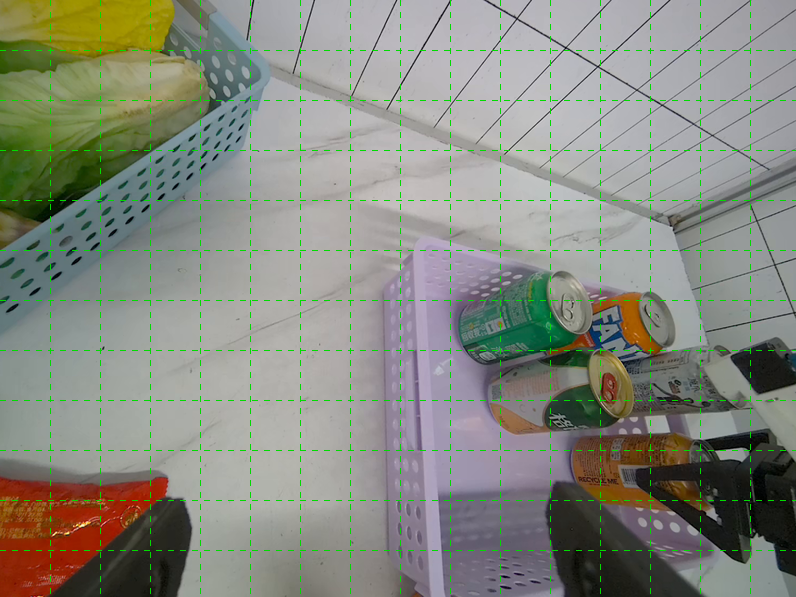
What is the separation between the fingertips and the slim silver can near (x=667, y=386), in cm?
39 centimeters
